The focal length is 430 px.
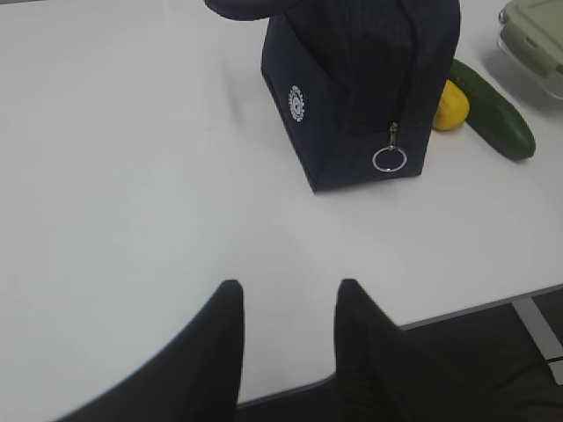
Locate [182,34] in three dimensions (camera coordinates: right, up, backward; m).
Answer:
(-0.104, 0.170, -0.458)

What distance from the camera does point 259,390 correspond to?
0.263m

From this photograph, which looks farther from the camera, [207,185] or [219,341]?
[207,185]

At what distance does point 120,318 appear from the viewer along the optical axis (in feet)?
0.917

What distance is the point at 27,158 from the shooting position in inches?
13.81

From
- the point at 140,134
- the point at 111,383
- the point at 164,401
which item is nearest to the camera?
the point at 164,401

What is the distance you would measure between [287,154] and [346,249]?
0.100 m

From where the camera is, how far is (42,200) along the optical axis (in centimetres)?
32.9

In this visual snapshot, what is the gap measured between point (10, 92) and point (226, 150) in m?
0.205

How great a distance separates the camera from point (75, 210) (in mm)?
325

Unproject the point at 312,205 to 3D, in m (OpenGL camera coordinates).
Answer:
(0.025, -0.007, -0.346)

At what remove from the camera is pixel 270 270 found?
309 millimetres

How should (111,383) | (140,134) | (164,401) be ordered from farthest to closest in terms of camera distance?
1. (140,134)
2. (111,383)
3. (164,401)

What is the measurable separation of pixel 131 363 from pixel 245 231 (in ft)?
0.380

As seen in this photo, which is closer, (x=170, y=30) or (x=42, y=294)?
(x=42, y=294)

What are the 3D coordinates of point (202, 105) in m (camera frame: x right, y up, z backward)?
(-0.073, 0.085, -0.400)

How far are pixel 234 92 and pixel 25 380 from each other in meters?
0.281

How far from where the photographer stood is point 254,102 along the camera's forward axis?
407 mm

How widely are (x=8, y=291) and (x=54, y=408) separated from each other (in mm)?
85

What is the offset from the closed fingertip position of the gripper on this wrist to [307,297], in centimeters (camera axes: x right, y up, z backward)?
(1.6, -3.8, -18.0)

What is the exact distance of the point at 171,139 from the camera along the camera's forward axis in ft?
1.223

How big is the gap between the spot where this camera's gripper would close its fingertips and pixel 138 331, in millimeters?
190

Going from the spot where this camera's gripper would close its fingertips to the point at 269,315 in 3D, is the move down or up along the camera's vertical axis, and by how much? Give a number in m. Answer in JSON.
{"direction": "down", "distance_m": 0.048}

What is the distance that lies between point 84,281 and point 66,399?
7.3 centimetres

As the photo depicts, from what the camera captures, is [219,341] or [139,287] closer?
[219,341]

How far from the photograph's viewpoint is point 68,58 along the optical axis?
425mm

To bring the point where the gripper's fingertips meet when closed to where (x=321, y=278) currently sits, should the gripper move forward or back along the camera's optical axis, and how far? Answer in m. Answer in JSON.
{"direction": "forward", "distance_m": 0.189}
